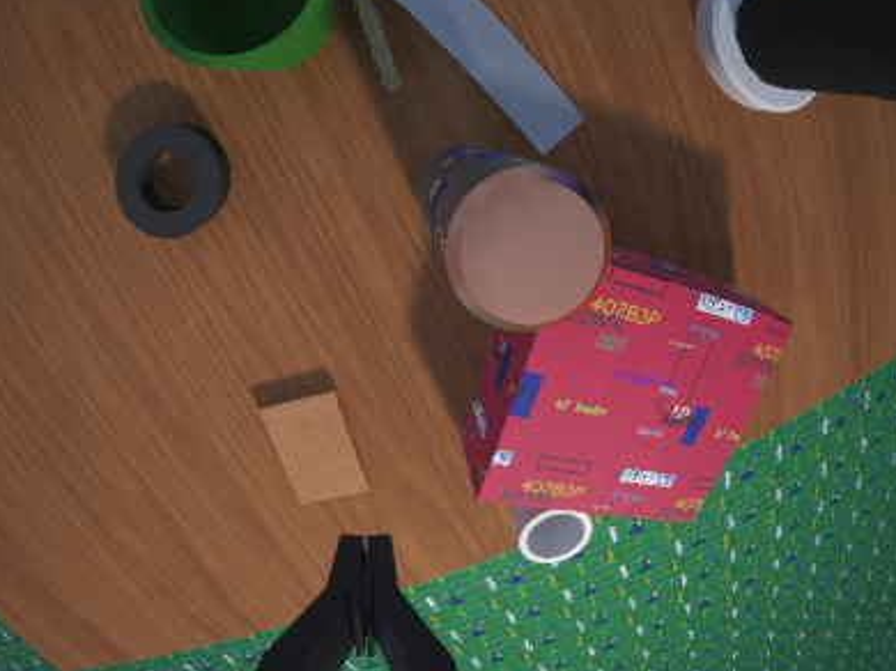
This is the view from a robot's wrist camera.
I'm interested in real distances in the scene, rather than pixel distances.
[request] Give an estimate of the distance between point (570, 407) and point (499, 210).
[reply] 14.2 cm
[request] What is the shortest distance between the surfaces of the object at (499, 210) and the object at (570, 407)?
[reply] 1.0 cm
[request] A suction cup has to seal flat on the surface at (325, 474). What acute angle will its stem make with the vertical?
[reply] 0°
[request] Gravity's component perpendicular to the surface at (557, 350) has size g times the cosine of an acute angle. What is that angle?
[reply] 0°
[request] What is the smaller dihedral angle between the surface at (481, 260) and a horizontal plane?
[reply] 0°
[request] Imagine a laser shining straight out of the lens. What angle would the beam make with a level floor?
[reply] 66°
